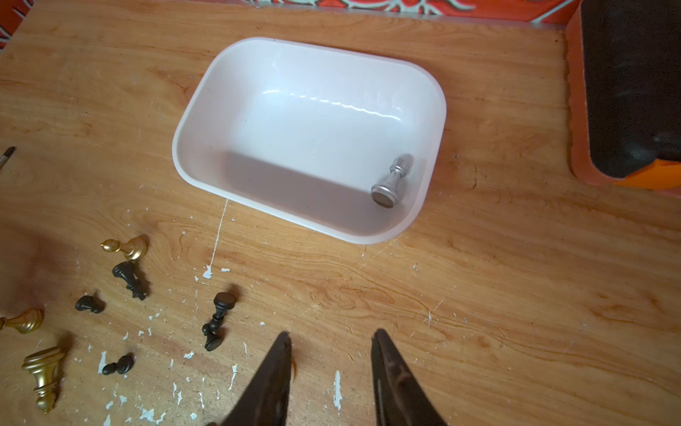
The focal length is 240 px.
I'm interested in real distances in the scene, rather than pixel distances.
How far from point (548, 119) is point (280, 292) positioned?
1.086ft

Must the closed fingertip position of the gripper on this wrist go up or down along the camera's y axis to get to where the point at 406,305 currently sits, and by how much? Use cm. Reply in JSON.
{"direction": "down", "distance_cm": 3.6}

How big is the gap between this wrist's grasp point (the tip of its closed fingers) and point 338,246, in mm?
158

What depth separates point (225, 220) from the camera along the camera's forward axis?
0.281 meters

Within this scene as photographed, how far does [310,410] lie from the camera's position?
0.710 feet

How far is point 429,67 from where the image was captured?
29.3cm

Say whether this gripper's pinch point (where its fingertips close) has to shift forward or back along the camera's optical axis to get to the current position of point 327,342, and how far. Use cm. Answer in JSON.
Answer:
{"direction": "forward", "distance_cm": 13.4}

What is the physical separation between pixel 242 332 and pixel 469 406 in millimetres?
216

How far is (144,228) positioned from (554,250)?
1.462ft

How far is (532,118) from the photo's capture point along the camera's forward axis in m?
0.256

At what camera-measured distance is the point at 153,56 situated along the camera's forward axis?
37.8 cm

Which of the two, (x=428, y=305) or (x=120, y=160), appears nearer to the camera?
(x=428, y=305)

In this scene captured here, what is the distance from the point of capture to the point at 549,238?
22.4cm

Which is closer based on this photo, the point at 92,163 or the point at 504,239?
the point at 504,239

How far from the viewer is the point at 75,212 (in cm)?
31.9

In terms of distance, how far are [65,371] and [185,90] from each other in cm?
34.8

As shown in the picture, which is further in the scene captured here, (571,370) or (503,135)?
(503,135)

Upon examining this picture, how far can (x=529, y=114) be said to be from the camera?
10.15 inches

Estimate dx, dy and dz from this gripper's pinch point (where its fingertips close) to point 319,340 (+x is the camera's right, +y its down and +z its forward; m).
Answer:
(-0.014, 0.069, 0.136)

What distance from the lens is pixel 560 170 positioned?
0.237 metres

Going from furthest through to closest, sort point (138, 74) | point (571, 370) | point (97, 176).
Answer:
1. point (138, 74)
2. point (97, 176)
3. point (571, 370)

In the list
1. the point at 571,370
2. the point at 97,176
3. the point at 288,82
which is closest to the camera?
the point at 571,370

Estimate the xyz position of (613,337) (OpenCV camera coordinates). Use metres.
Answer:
(0.232, 0.100, 0.197)

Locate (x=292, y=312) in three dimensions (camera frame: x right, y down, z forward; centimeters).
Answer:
(-4.1, 9.9, 24.2)

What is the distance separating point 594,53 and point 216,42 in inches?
17.91

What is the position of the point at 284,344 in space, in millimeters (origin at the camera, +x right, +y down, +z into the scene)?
(-17, 45, 85)

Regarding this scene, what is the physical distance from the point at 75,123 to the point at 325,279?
447 mm
